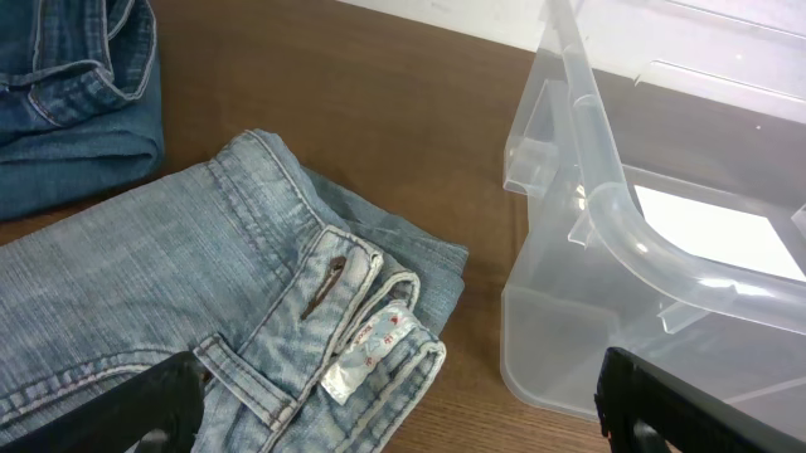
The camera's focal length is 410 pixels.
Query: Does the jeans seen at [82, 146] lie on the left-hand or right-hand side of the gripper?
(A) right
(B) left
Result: (B) left
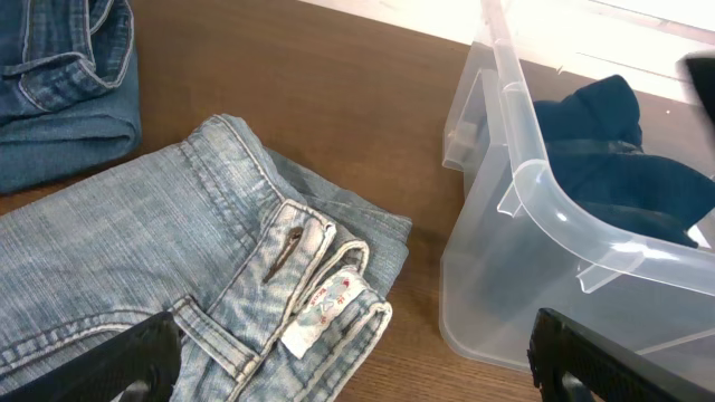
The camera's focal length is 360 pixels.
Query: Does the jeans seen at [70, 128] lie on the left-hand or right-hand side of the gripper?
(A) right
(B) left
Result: (B) left
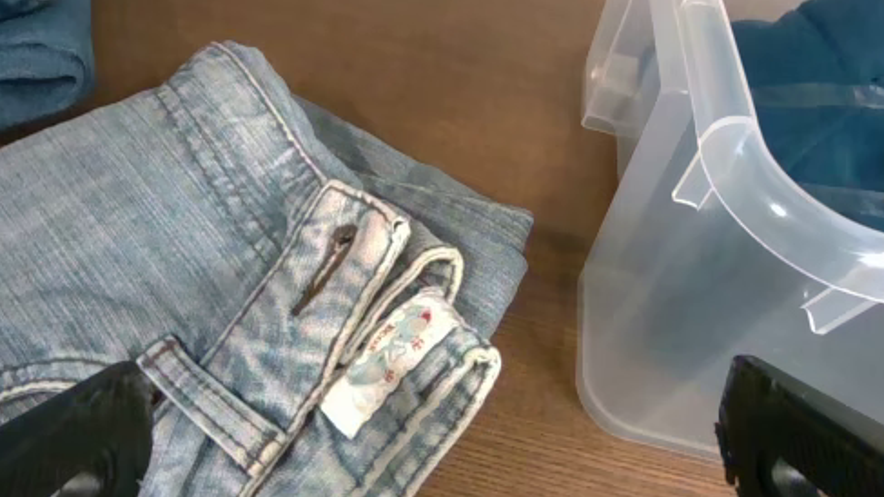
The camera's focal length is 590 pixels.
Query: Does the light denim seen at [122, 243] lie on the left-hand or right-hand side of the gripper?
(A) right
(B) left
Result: (B) left
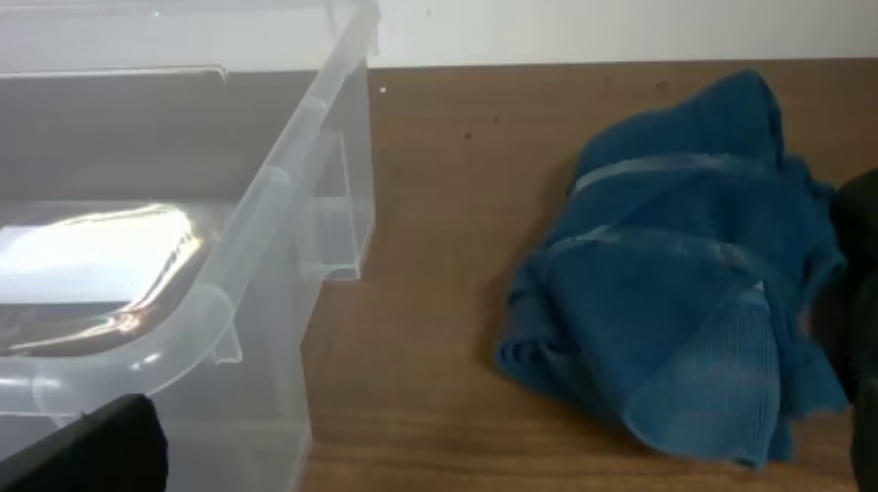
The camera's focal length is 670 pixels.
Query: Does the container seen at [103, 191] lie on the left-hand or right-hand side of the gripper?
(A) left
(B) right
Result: (A) left
